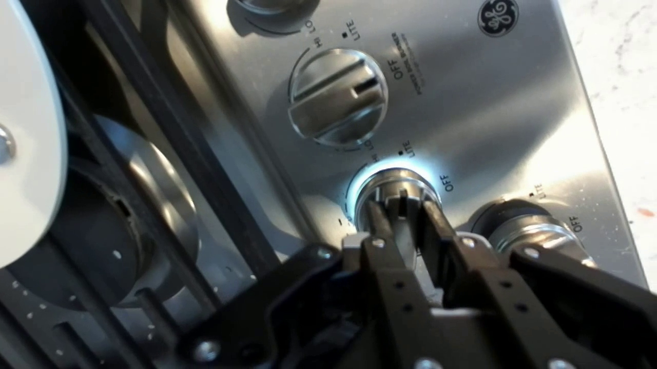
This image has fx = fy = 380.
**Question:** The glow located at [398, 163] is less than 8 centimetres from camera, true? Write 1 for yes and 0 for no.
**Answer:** 0

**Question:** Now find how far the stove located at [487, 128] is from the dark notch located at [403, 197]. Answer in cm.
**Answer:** Best guess: 5.6 centimetres.

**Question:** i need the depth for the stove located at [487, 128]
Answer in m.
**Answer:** The depth is 0.181 metres.

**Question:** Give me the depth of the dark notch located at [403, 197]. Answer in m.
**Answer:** 0.166 metres, roughly.

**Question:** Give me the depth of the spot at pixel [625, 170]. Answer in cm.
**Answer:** 18.9 centimetres.

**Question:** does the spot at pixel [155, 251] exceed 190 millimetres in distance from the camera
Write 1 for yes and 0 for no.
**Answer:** 1

